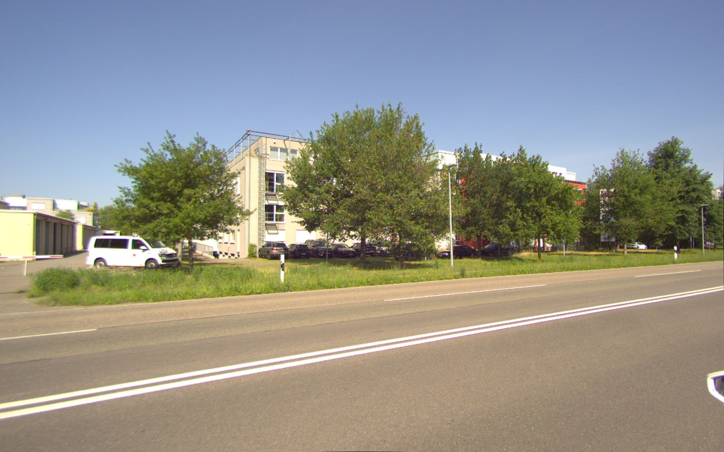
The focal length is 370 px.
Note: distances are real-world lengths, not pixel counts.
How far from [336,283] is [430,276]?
12.9 feet

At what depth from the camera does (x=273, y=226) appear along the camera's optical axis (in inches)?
1652

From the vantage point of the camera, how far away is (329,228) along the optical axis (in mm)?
25131

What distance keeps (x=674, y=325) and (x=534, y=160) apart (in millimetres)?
28393

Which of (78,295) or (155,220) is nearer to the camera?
(78,295)

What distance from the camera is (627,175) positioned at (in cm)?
3701

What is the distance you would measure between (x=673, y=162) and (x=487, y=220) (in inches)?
1240

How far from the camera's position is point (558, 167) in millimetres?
75762

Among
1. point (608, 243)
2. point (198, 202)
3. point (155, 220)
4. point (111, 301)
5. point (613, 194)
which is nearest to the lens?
point (111, 301)

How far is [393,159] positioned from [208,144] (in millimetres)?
10688

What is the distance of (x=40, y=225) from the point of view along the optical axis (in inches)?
1380

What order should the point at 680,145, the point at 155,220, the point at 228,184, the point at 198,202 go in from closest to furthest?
the point at 155,220 < the point at 198,202 < the point at 228,184 < the point at 680,145

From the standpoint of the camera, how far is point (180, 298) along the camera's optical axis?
9.24 m

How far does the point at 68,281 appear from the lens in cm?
1129

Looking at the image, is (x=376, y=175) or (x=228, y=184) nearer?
(x=228, y=184)

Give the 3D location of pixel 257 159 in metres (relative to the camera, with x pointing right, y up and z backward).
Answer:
(-11.85, 7.35, -40.96)

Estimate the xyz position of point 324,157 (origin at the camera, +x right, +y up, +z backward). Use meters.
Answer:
(-2.81, 4.77, -25.83)

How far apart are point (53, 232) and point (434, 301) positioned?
1970 inches

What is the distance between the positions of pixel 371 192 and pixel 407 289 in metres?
14.3

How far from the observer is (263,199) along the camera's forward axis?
136 ft

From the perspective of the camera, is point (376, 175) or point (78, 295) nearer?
point (78, 295)

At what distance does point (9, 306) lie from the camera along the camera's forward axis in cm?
849

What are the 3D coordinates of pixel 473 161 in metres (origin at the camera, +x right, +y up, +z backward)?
(10.93, 6.48, -37.29)
